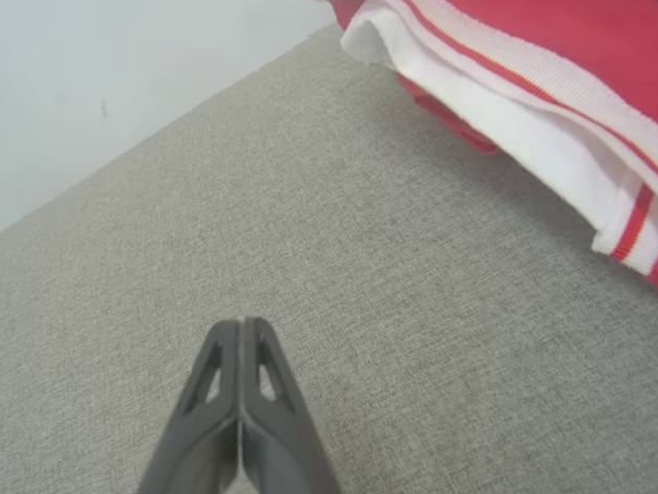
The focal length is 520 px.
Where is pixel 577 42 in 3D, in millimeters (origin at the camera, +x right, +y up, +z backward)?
(70, 58, -161)

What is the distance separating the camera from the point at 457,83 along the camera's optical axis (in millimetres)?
165

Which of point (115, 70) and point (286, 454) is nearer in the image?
point (286, 454)

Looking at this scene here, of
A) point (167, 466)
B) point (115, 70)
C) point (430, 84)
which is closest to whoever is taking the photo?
point (167, 466)

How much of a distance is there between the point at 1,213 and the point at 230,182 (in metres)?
0.43

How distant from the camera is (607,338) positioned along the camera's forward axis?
14.6 cm

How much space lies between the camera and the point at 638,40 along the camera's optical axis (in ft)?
0.52

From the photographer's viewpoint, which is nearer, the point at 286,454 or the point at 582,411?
the point at 286,454

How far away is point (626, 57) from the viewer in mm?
156

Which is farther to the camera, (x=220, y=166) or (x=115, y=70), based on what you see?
(x=115, y=70)

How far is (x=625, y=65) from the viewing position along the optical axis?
0.15 m

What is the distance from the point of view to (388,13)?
169 mm

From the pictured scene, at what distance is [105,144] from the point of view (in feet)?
1.78

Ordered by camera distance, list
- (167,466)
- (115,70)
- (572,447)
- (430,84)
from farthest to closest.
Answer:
1. (115,70)
2. (430,84)
3. (572,447)
4. (167,466)

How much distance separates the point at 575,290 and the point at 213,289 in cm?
12.8

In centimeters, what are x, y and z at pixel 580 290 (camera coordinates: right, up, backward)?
(7.0, -1.3, -15.6)

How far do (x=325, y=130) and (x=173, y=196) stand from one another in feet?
0.29

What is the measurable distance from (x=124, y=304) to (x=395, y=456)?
0.14 metres

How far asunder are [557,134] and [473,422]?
82 mm

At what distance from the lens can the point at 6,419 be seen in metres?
0.20

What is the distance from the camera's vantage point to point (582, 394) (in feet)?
0.45

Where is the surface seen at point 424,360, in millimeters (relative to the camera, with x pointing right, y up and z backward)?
(28, -34, -158)

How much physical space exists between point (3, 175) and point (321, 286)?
495 millimetres
